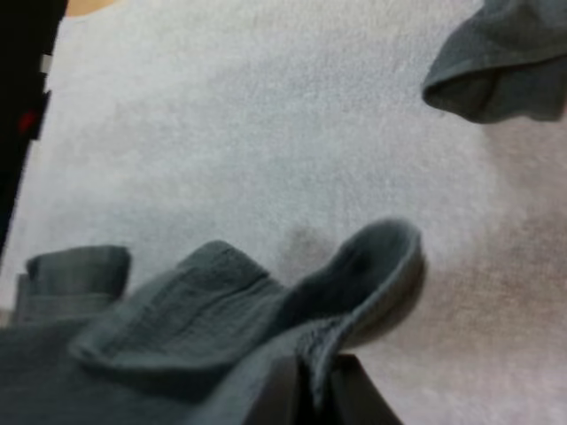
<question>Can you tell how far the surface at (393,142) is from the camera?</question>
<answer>15.9 in.</answer>
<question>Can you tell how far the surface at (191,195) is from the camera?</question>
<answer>20.6 in.</answer>
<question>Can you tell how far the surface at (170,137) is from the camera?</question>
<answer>22.0 in.</answer>
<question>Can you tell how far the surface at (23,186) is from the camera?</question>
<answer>28.1 in.</answer>
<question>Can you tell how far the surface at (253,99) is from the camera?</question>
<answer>19.6 in.</answer>
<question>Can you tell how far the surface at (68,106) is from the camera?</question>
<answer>26.9 in.</answer>
